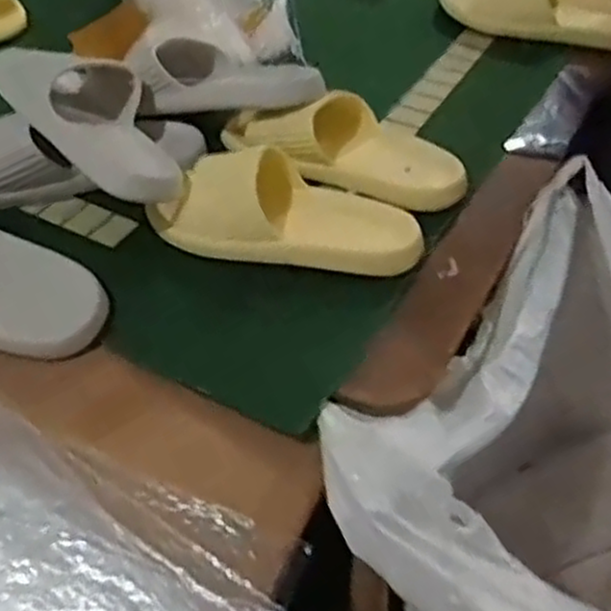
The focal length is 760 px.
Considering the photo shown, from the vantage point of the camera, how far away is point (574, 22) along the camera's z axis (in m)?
0.942

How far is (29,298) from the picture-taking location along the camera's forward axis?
0.607 metres

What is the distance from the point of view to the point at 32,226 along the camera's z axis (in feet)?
2.213

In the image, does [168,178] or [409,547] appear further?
[168,178]

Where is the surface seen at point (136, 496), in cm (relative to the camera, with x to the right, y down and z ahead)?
(-11.3, 12.7, 50.3)

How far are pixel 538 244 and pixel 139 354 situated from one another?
0.359m

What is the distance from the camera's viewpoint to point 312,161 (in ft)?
2.309

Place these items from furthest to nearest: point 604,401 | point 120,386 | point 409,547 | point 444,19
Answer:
point 444,19, point 604,401, point 120,386, point 409,547

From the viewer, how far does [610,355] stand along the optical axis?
0.803 m

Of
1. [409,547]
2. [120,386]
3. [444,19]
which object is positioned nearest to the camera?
[409,547]

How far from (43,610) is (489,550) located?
285 mm

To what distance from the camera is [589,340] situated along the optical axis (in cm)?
80.7

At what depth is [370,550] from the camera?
477 mm

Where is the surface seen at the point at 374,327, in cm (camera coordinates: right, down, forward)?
(5.5, 1.7, 61.4)

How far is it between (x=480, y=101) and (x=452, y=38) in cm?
19.9

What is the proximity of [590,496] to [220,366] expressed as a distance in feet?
1.477

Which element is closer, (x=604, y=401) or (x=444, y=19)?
(x=604, y=401)

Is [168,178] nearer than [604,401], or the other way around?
[168,178]

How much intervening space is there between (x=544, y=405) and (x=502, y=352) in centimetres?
26.1

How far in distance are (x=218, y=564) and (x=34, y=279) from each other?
0.939 feet

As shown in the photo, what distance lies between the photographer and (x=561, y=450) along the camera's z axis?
83.6 centimetres

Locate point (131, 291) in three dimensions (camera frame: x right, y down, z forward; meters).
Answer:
(-0.150, -0.013, 0.644)

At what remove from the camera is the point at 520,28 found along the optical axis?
0.931 meters
